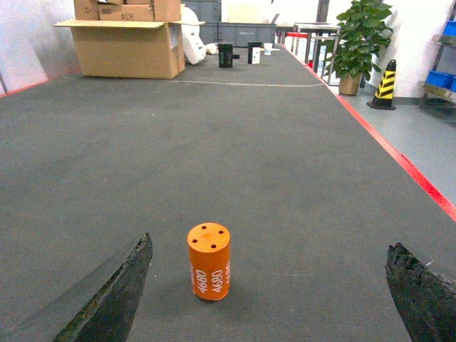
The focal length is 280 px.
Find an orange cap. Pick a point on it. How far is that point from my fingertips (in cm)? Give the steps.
Where the fingertips would meet: at (258, 240), depth ≈ 10.1 cm
Orange cap: at (208, 240), depth ≈ 29.8 cm
Ahead = object depth - fingertip depth = 29.8 - 10.1 = 19.7 cm
Right of the fingertips ≈ -3.5 cm
Down from the fingertips ≈ 4.4 cm
Total distance = √(ahead² + right² + down²) = √(19.7² + (-3.5)² + 4.4²) = 20.5 cm
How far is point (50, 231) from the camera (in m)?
0.424
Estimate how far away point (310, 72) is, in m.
1.645
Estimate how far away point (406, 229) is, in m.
0.444
